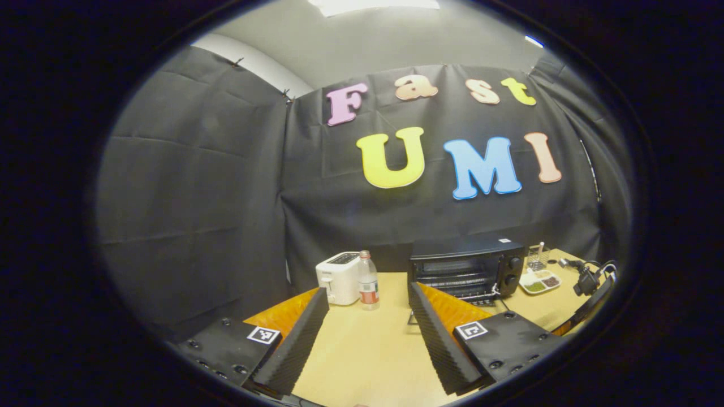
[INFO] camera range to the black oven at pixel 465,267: 60.7 cm.
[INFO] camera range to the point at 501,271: 38.3 cm.
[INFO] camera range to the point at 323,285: 56.6 cm.
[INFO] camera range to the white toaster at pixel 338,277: 55.0 cm.
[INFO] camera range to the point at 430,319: 8.3 cm.
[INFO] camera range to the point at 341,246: 94.4 cm.
